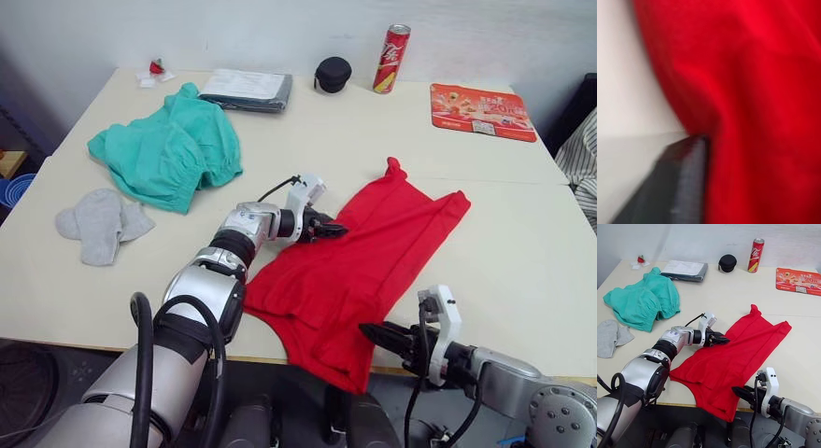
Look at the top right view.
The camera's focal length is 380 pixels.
[INFO] greater camera distance (the t-shirt @ 812,58, point 690,171): The t-shirt @ 812,58
[INFO] greater camera distance (point 775,28, point 673,172): Point 775,28
[INFO] greater camera distance (point 805,68, point 815,208): Point 805,68
[INFO] point 778,137 depth: 9.2 centimeters
